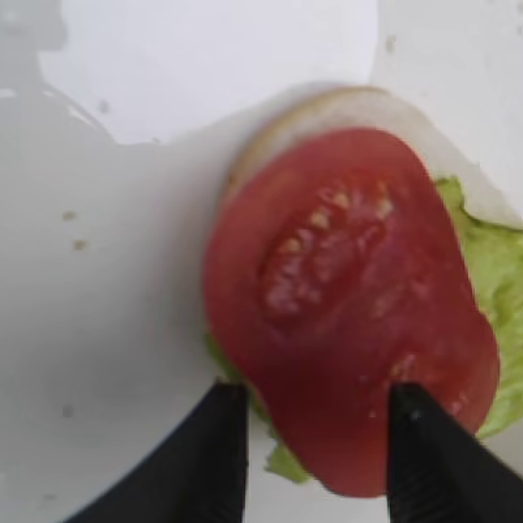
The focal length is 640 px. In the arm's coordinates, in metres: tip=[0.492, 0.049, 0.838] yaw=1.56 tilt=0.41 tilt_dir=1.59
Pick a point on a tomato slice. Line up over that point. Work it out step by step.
Tomato slice: at (337, 292)
Going straight down, the gripper lands at: (298, 402)
Error right in the image ≈ 0.009 m
Error up in the image ≈ 0.022 m
Image right, in the arm's axes = (cos(yaw), sin(yaw)) = (cos(1.56), sin(1.56)) = (0.011, 1.000)
Image up, in the arm's axes = (-sin(yaw), cos(yaw)) = (-1.000, 0.011)
Move = error right · image right + error up · image up = 0.009 · (0.011, 1.000) + 0.022 · (-1.000, 0.011) = (-0.022, 0.009) m
New position = tip + move = (0.492, 0.049) + (-0.022, 0.009) = (0.470, 0.058) m
Length of the move = √((-0.022)² + 0.009²) = 0.024 m
Lined up already (within 0.02 m)? 0.024 ≥ 0.02, so no
